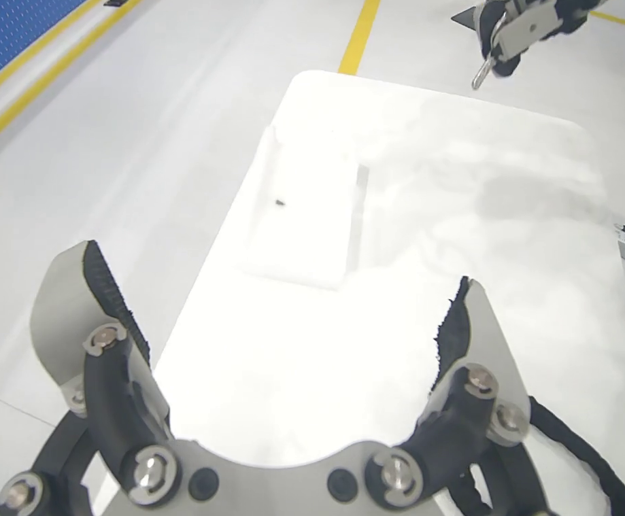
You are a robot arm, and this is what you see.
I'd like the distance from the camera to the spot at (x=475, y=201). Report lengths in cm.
I'd estimate 54.5 centimetres.
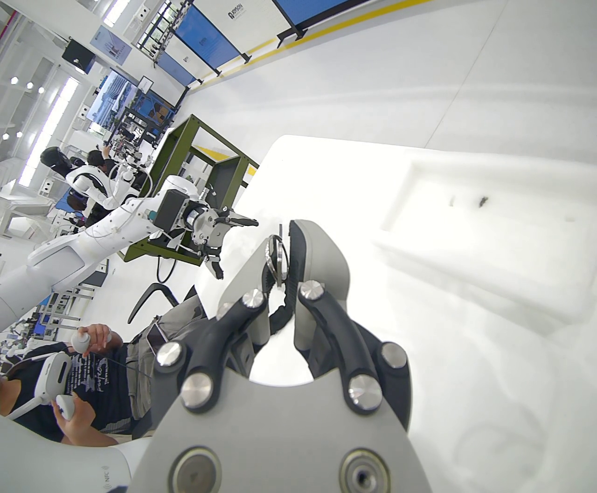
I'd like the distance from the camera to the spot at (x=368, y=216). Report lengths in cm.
I'd estimate 42.5 centimetres.
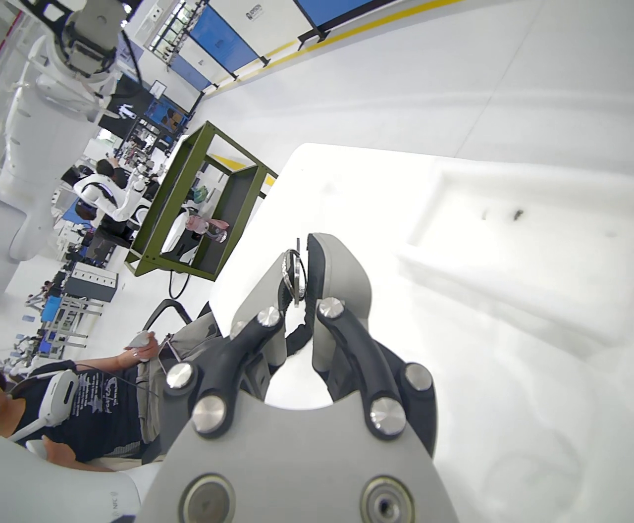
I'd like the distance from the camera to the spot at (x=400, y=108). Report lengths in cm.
I'd estimate 133.6 centimetres.
